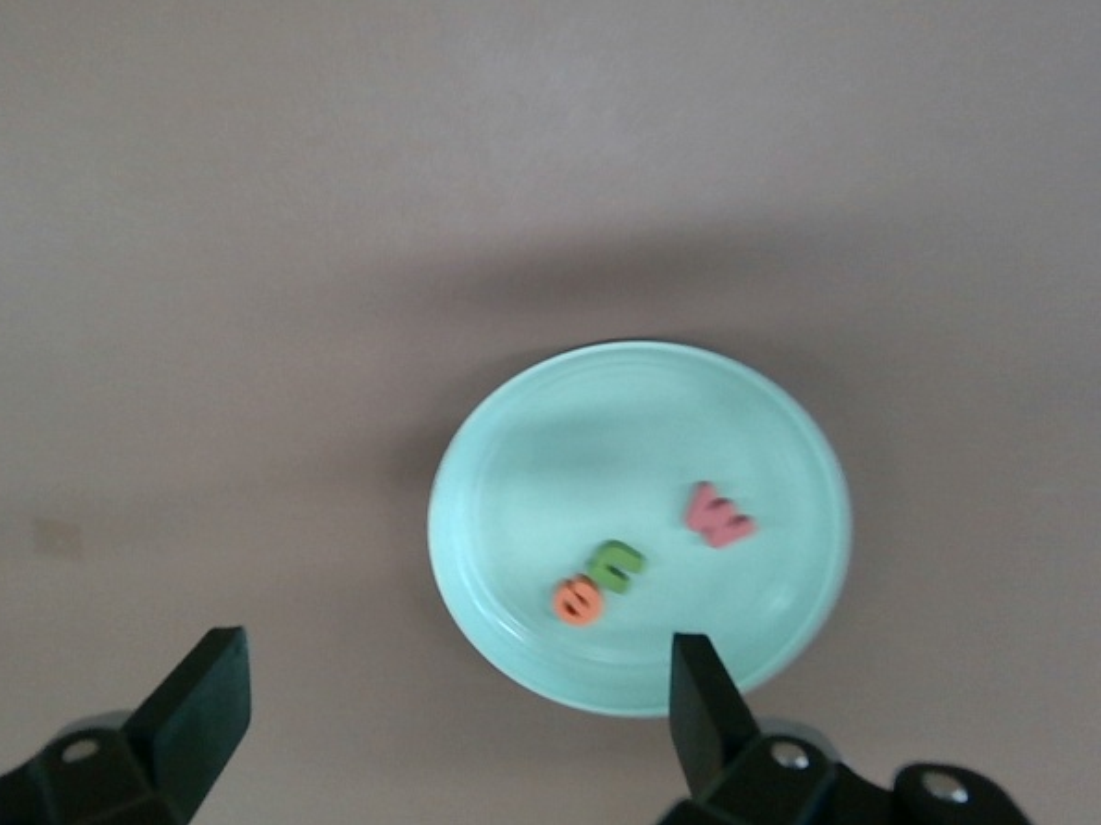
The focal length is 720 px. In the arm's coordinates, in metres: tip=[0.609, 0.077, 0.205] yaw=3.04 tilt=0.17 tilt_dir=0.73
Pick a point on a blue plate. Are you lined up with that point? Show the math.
Blue plate: pixel (589, 452)
Spot straight below the gripper: (532, 411)
Error right in the image ≈ 0.027 m
Error up in the image ≈ -0.021 m
Image right, in the arm's axes = (cos(yaw), sin(yaw)) = (cos(3.04), sin(3.04)) = (-0.995, 0.101)
Image up, in the arm's axes = (-sin(yaw), cos(yaw)) = (-0.101, -0.995)
Move = error right × image right + error up × image up = 0.027 × (-0.995, 0.101) + (-0.021) × (-0.101, -0.995) = (-0.025, 0.024) m
Target = tip + move = (0.609, 0.077) + (-0.025, 0.024) = (0.584, 0.101) m
Length of the move = √((-0.025)² + 0.024²) = 0.035 m
Lined up (within 0.02 m)? 0.035 ≥ 0.02, so no
